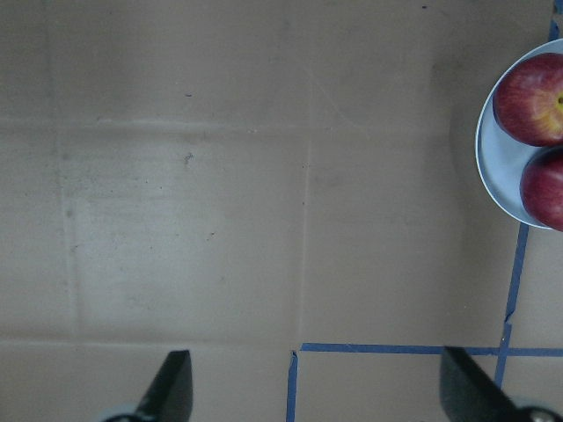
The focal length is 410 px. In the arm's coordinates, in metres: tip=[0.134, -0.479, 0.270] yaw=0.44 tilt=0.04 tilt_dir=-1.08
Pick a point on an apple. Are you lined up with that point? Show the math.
Apple: pixel (529, 94)
Where the gripper would land: (294, 227)
Gap right in the image ≈ 0.193 m
Gap up in the image ≈ 0.123 m
Image right, in the arm's axes = (cos(yaw), sin(yaw)) = (cos(0.44), sin(0.44)) = (0.905, 0.426)
Image up, in the arm's axes = (-sin(yaw), cos(yaw)) = (-0.426, 0.905)
Move = gap right · image right + gap up · image up = 0.193 · (0.905, 0.426) + 0.123 · (-0.426, 0.905) = (0.122, 0.194) m
Target = tip + move = (0.134, -0.479) + (0.122, 0.194) = (0.256, -0.285) m
Length of the move = √(0.122² + 0.194²) = 0.229 m
Lined up (within 0.02 m)? 0.229 ≥ 0.02, so no
